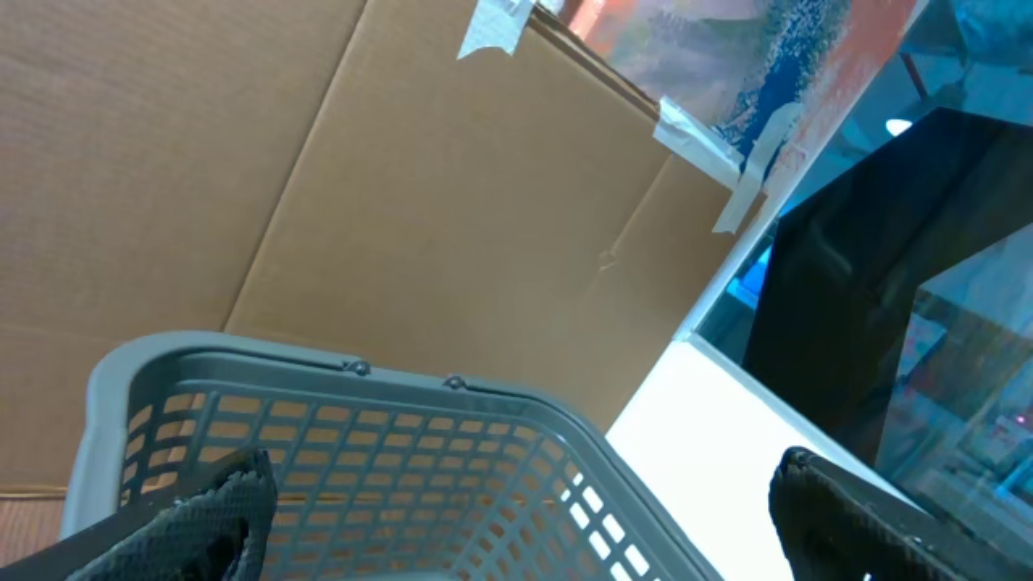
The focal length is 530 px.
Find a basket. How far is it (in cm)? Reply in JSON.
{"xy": [449, 481], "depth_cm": 53.2}
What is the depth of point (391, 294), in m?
0.515
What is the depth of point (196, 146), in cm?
37.6
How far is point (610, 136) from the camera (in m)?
0.553
